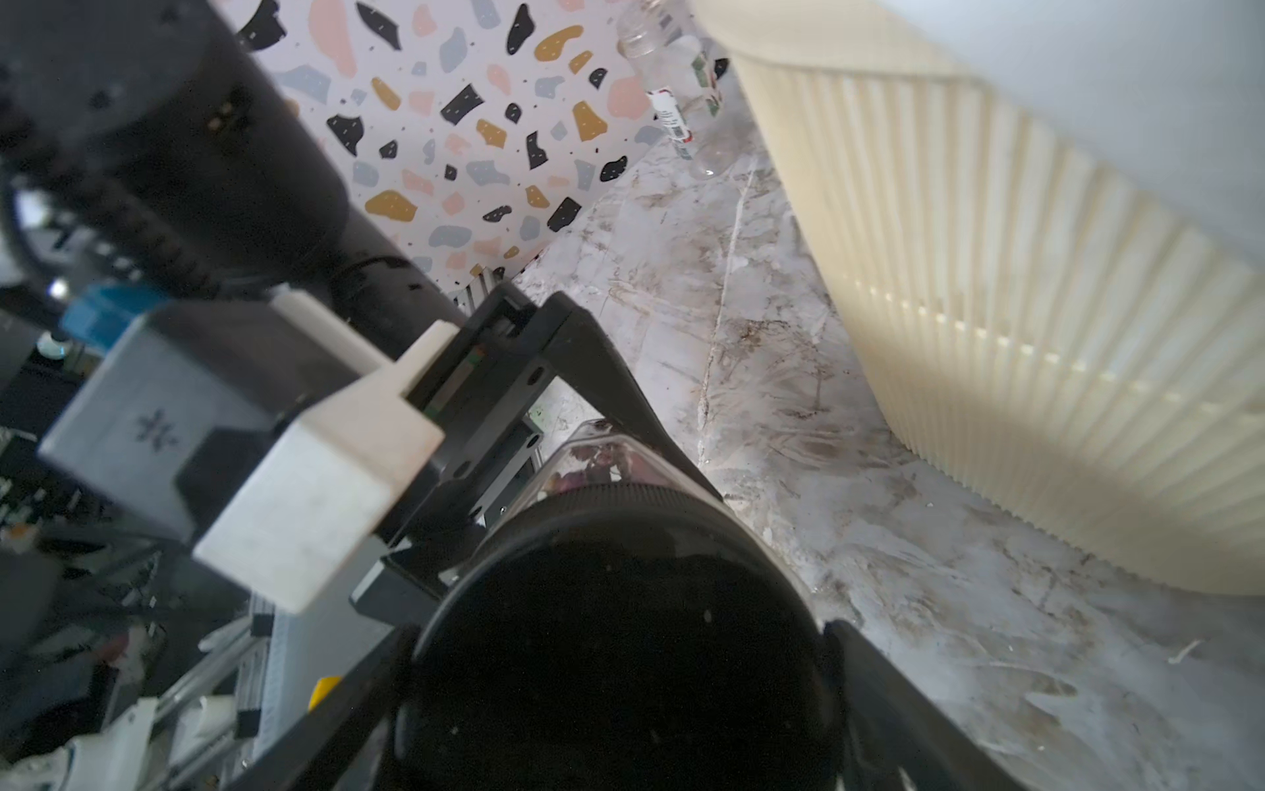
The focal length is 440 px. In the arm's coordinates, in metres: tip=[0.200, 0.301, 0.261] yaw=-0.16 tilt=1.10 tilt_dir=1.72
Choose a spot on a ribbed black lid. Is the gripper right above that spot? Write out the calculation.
Ribbed black lid: pixel (615, 650)
Going straight down, the gripper lands at: (626, 645)
Error right in the image ~ 0.008 m (measured parallel to the ground, though from here the point appears left of the landing spot)
Error up in the image ~ -0.002 m
Image right, in the arm's axes = (cos(yaw), sin(yaw)) = (cos(-0.16), sin(-0.16)) = (0.987, -0.159)
Image up, in the arm's axes = (-sin(yaw), cos(yaw)) = (0.159, 0.987)
Move = error right * image right + error up * image up = 0.008 * (0.987, -0.159) + (-0.002) * (0.159, 0.987) = (0.008, -0.003) m
Target = tip + move = (0.200, 0.301) + (0.008, -0.003) = (0.208, 0.298) m
Length of the move = sqrt(0.008**2 + (-0.003)**2) = 0.009 m
Lined up (within 0.02 m)? 0.009 < 0.02, so yes
